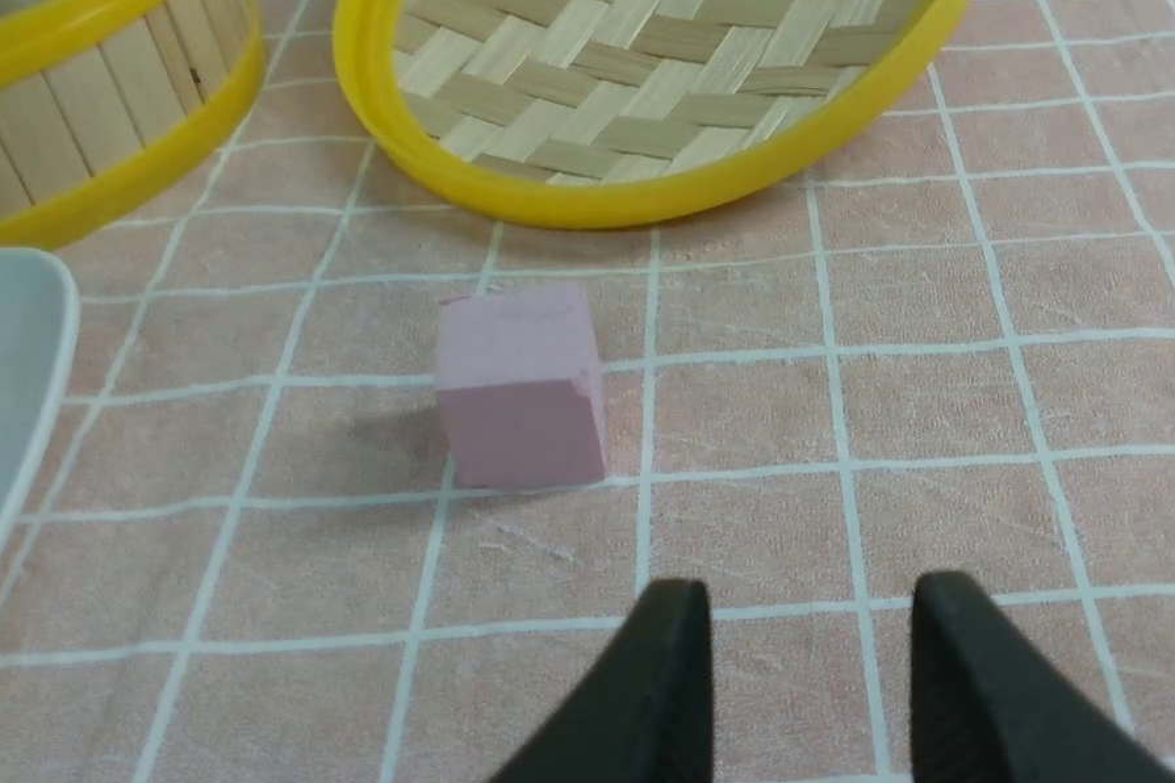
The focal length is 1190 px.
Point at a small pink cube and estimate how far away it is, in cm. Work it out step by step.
Pixel: (521, 398)
Edges: (509, 293), (529, 488)
Size in the image = sqrt((529 - 509)**2 + (488 - 293)**2) = 196 px
Physical size ~ 4.7 cm
Distance = focal length * physical size / size in the image = 1190 * 4.7 / 196 = 28.5 cm
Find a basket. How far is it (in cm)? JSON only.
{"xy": [632, 30], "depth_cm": 41.4}
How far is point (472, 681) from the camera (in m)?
0.249
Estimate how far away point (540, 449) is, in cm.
27.9
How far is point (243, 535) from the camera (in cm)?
28.1
